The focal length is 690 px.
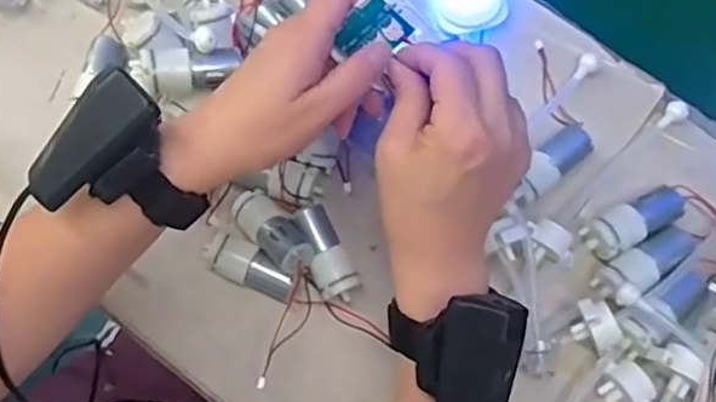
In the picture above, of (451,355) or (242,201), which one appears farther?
(242,201)

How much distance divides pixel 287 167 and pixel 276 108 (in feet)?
0.340

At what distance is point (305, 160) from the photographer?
17.65 inches

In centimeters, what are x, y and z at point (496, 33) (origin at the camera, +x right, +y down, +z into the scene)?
(9.6, -11.7, 49.1)

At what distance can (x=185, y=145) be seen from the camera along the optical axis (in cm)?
33.9

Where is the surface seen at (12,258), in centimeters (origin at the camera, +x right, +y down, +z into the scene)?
(-17.1, 2.8, 33.5)

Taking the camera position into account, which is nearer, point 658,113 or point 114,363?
point 658,113

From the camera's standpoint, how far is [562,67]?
1.584ft

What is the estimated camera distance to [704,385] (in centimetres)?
38.9

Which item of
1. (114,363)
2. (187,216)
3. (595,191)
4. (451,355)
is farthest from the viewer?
(114,363)

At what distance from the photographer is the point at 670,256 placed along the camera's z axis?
429 mm

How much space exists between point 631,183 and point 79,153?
0.342 metres

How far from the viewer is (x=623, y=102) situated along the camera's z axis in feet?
1.552

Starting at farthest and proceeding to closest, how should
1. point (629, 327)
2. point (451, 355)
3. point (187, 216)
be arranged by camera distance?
point (629, 327) > point (187, 216) > point (451, 355)

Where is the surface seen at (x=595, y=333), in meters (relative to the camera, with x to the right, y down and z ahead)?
(0.139, 0.078, 0.408)

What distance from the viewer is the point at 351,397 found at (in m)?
0.427

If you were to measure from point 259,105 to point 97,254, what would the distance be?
0.122 m

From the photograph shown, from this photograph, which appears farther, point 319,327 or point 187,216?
point 319,327

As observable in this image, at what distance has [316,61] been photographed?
1.138 ft

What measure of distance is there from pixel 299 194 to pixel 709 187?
266mm

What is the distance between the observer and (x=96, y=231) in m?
0.358

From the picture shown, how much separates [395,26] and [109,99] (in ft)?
0.484

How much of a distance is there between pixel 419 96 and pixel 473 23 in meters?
0.165
